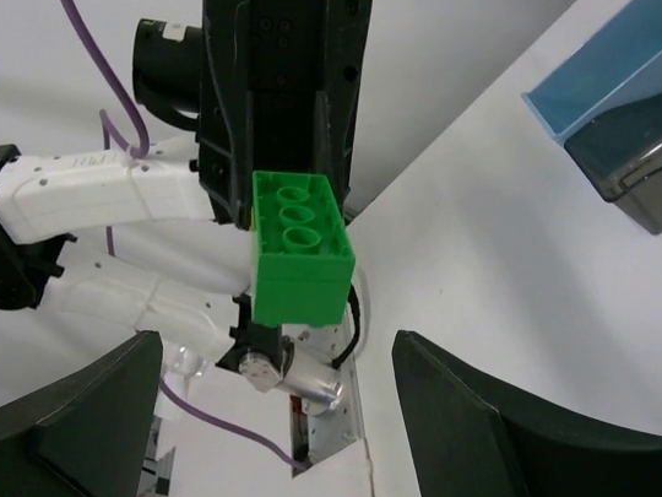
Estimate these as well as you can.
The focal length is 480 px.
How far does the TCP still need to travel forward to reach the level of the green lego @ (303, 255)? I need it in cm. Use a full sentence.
The green lego @ (303, 255) lies ahead of the gripper tips, along the gripper axis, by 2.0 centimeters.
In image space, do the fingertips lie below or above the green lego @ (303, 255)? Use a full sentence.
The fingertips appear below the green lego @ (303, 255) in the image.
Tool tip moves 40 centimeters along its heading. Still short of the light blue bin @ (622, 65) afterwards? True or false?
False.
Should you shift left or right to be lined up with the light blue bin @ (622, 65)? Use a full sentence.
Compared with the jaws, the light blue bin @ (622, 65) is off to the right.
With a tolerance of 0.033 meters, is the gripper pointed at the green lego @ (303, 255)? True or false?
True.
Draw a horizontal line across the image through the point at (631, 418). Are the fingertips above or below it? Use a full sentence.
The fingertips appear above the point at (631, 418) in the image.
